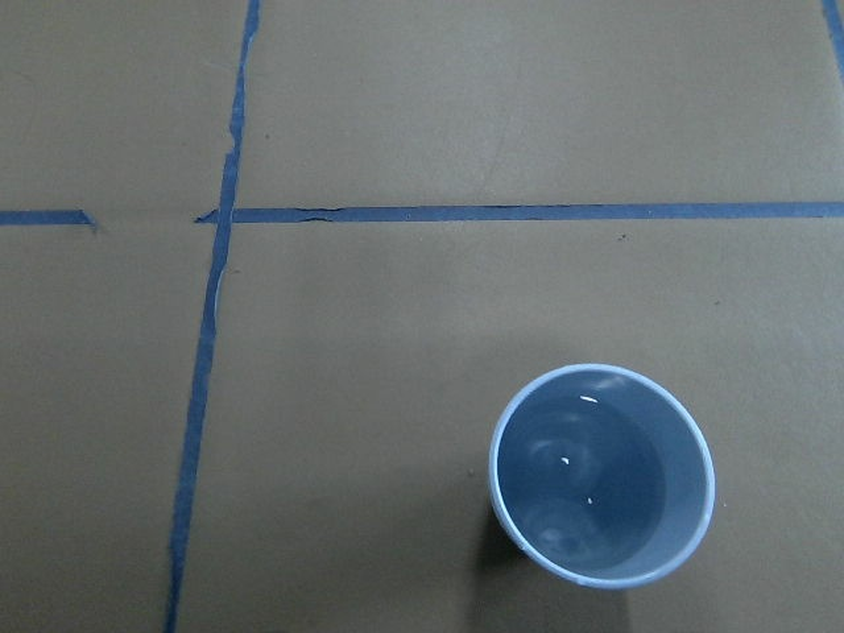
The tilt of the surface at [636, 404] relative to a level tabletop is 84 degrees.
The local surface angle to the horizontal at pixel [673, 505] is 84 degrees.
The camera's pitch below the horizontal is 70 degrees.
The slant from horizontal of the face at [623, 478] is 81 degrees.
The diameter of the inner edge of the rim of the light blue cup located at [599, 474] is 73 mm.
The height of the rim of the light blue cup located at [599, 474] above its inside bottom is 101 mm.
